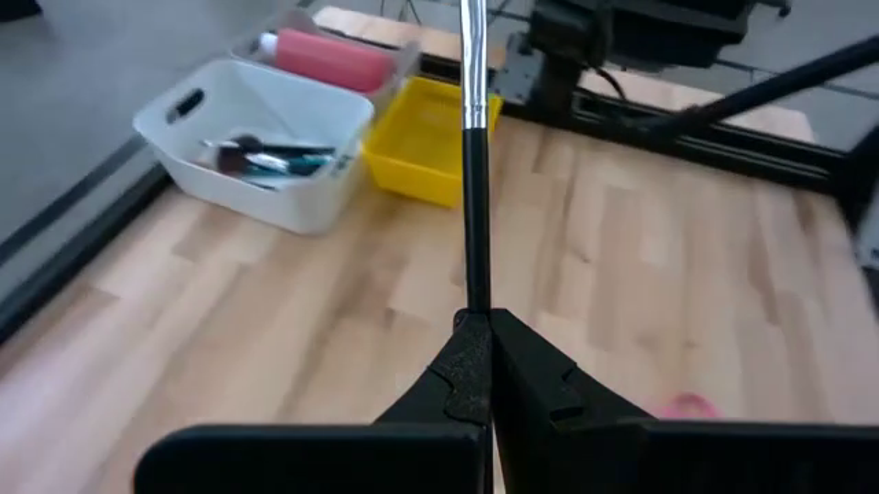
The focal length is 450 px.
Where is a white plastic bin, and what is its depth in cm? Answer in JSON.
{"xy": [239, 98], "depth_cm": 50.7}
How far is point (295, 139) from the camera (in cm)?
53.1
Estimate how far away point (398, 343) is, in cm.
38.4
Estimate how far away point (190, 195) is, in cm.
47.1
